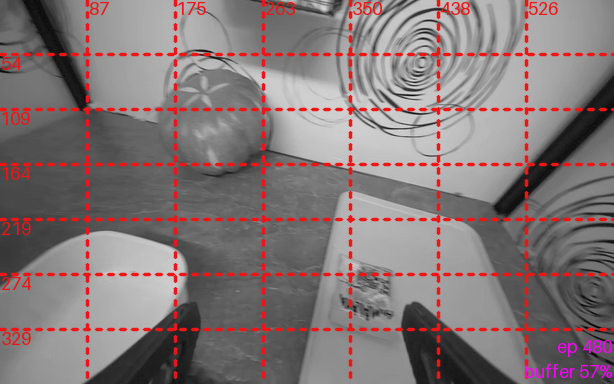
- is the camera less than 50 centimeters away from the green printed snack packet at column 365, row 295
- Yes
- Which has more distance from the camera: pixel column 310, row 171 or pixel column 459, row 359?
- Pixel column 310, row 171
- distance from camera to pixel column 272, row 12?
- 44.5 centimeters
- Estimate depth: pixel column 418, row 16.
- 39.9 centimeters
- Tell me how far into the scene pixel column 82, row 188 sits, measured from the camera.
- 40.3 centimeters
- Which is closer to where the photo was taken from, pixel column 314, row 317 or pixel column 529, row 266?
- Pixel column 314, row 317
